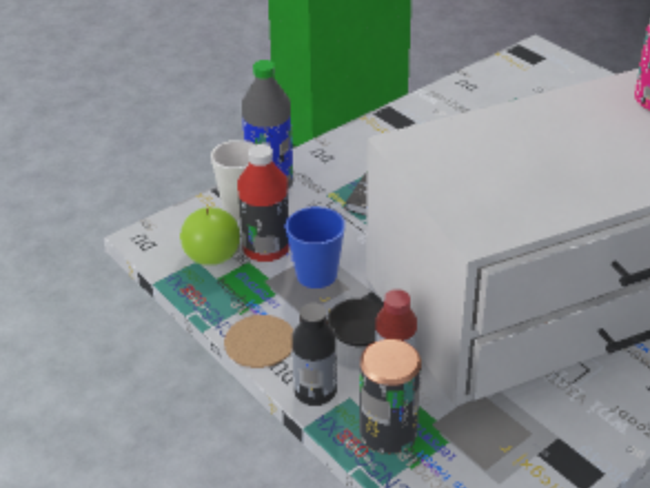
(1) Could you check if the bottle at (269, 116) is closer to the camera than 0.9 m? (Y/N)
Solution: N
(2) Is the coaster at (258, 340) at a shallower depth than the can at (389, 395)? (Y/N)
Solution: N
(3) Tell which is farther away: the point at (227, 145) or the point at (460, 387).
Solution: the point at (227, 145)
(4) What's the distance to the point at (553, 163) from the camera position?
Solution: 1.22 m
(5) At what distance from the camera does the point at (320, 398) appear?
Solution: 1.23 m
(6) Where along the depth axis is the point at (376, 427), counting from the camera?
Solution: 1.15 m
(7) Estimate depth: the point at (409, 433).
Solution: 1.16 m
